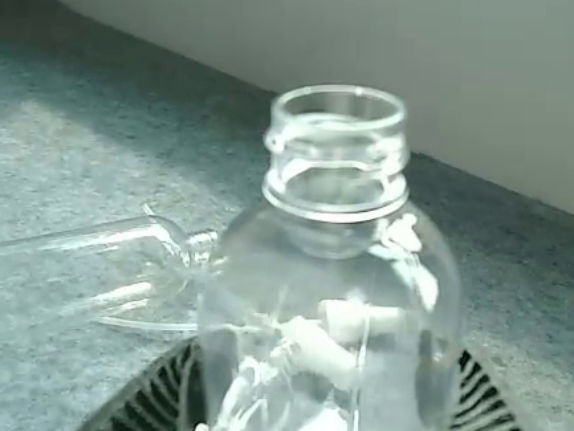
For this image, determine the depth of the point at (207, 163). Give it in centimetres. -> 41.3 cm
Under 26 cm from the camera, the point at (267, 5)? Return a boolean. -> false
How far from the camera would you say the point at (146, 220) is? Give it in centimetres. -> 34.7 cm
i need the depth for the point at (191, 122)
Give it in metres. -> 0.462 m
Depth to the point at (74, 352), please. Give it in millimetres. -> 258 mm
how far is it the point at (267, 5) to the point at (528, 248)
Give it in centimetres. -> 29.0 cm
